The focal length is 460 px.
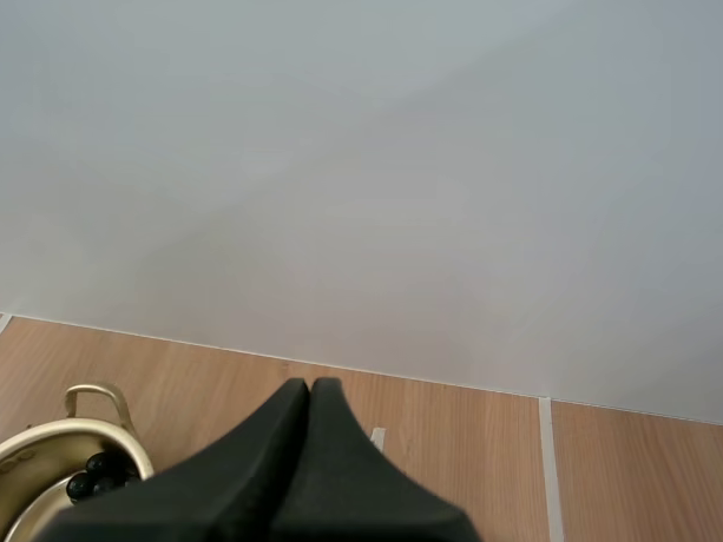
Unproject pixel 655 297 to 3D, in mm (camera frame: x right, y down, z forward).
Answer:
(214, 19, 328)

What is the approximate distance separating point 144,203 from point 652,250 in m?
0.359

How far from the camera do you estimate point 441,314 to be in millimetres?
387

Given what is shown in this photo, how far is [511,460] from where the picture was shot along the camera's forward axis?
1.406ft

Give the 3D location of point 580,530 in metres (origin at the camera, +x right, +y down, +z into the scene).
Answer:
(0.190, 0.225, 0.389)

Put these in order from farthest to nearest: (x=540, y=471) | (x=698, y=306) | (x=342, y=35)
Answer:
1. (x=540, y=471)
2. (x=698, y=306)
3. (x=342, y=35)

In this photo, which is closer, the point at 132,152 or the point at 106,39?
the point at 106,39

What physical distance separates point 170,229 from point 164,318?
0.508ft

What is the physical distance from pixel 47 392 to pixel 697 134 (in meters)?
0.590

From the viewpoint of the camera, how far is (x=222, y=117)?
27.2 centimetres

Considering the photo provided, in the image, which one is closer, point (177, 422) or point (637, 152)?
point (637, 152)

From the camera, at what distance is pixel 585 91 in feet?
0.734

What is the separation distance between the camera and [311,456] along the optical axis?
0.075 m

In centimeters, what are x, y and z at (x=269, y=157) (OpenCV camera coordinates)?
(-5.8, -7.2, 29.0)

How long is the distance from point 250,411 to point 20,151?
29.7 centimetres

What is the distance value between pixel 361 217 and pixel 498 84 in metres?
0.125

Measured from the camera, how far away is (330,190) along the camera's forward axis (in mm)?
302

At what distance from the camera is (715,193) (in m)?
0.255

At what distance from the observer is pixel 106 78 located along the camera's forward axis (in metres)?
0.265

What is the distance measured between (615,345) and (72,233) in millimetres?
472

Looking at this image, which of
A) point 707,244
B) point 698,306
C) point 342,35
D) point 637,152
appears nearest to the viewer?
point 342,35

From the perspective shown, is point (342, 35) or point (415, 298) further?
point (415, 298)

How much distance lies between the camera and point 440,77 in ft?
0.759
